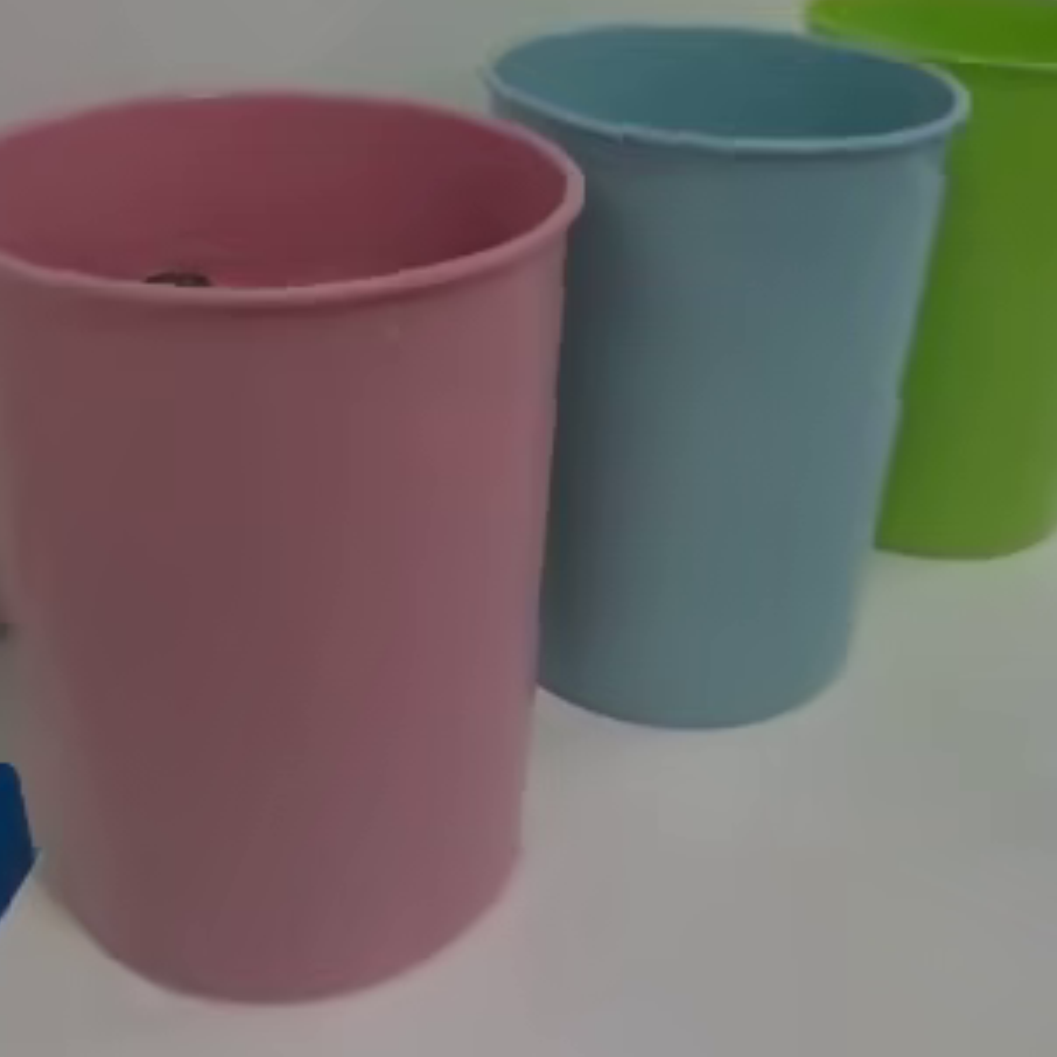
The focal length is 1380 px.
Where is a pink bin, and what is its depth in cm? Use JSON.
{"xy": [271, 561], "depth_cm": 32.6}
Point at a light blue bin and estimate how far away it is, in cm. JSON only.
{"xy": [729, 386], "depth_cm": 44.3}
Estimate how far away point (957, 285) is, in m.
0.56
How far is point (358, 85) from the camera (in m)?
0.54
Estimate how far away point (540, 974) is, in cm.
41.3
